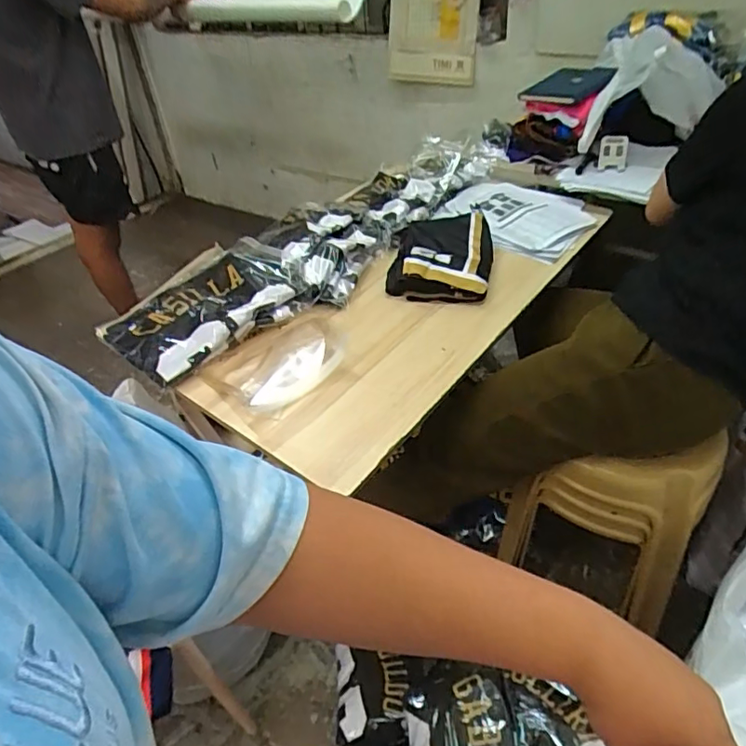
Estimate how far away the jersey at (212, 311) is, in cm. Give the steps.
Edges: (128, 362), (282, 256)
Physical size: about 34.2 cm
Size in the image = sqrt((282 - 128)^2 + (362 - 256)^2) = 187 px
Focal length: about 550 px
Depth = focal length * physical size / size in the image = 550 * 34.2 / 187 = 100.6 cm
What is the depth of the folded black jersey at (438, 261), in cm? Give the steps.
Edges: (388, 269), (491, 269)
Physical size: about 21.4 cm
Size in the image = 491 - 388 = 103 px
Depth = focal length * physical size / size in the image = 550 * 21.4 / 103 = 114.3 cm
